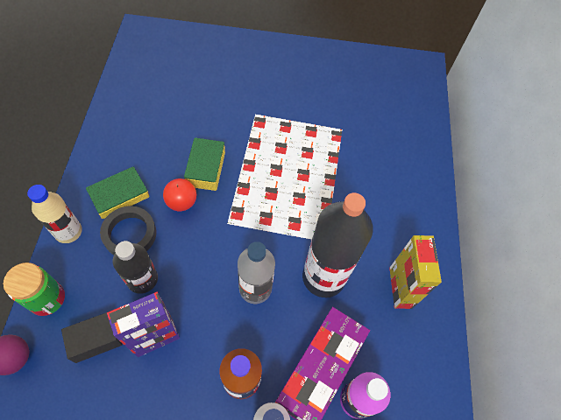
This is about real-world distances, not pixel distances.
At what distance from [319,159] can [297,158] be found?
0.05 m

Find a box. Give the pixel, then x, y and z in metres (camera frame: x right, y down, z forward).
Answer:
[323, 367], at (0.072, 0.265, 0.791)

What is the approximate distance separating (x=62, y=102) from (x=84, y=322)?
1.32m

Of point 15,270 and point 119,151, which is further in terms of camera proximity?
point 119,151

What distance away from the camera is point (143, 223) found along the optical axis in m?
0.97

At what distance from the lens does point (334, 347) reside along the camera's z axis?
0.81m

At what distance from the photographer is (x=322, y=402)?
0.77m

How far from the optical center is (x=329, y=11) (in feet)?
7.22

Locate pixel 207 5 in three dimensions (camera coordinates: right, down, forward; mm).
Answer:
(-338, -946, 2172)

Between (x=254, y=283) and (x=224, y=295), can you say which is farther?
(x=224, y=295)

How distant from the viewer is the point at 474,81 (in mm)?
1129

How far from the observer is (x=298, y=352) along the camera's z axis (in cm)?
86.9

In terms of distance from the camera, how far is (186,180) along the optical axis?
965mm

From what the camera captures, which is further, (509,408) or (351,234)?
(509,408)

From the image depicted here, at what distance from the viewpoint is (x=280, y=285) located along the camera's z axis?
92.7 cm

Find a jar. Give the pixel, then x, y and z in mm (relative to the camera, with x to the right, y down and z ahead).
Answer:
(33, 289), at (-411, 132, 782)

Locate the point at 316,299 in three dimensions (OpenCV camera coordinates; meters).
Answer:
(0.069, 0.175, 0.918)

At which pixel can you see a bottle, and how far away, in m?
(256, 273), 0.779 m

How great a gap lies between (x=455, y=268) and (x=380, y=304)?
0.18 m

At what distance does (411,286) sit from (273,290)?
0.863ft
